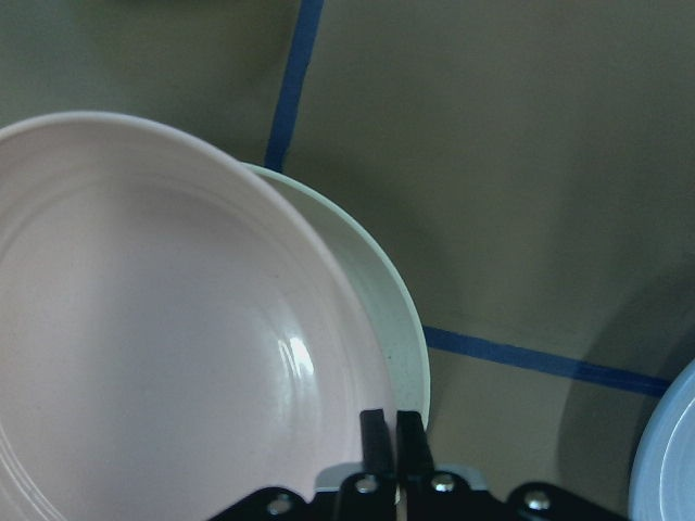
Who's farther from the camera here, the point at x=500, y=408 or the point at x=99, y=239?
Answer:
the point at x=500, y=408
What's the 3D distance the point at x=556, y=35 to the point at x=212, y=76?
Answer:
161mm
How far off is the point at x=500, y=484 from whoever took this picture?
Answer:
251mm
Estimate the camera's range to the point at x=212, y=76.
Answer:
228mm
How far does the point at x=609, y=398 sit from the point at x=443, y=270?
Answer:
106mm
